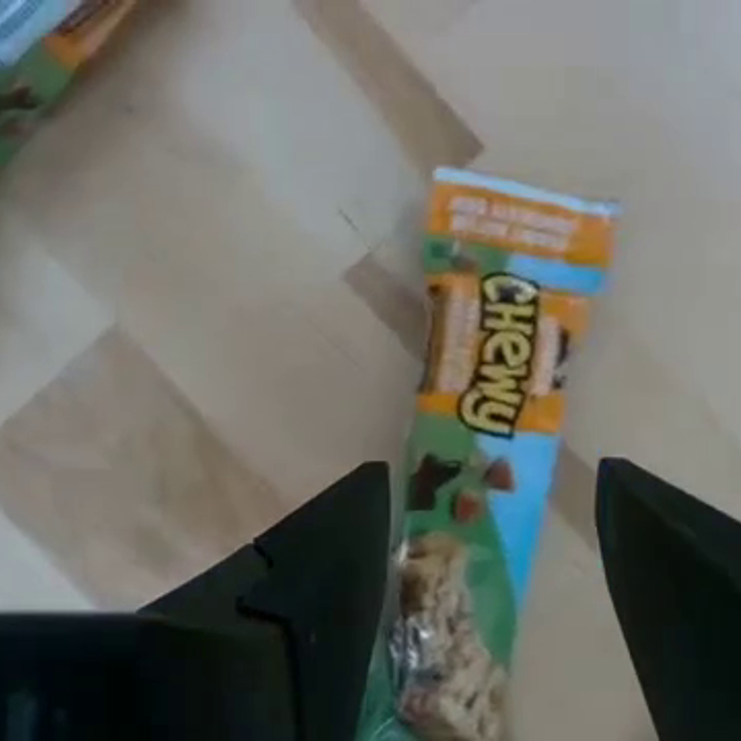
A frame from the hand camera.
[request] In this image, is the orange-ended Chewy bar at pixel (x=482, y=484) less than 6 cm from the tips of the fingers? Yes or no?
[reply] yes
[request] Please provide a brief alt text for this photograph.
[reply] Gripper above a wrapped snack bar
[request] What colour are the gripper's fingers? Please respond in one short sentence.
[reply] The gripper's fingers are black.
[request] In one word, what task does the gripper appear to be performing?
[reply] Grasping
